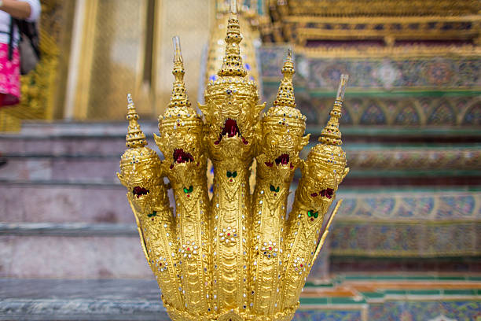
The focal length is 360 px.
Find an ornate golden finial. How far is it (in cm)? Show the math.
Position in the image: (179, 78)
Opposite edges: (176, 35), (179, 106)
Apparent size = √((179 - 176)² + (106 - 35)²) = 71 px
True size ≈ 17.9 cm
Distance = focal length × true size / apparent size = 360 × 17.9 / 71 = 90.8 cm
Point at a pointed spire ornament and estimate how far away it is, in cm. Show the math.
Position in the image: (286, 103)
Opposite edges: (287, 131), (288, 50)
Apparent size = √((288 - 287)² + (131 - 50)²) = 81 px
True size ≈ 19.6 cm
Distance = focal length × true size / apparent size = 360 × 19.6 / 81 = 87.1 cm
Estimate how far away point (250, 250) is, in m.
0.89
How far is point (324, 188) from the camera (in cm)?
90.0
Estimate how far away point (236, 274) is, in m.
0.85
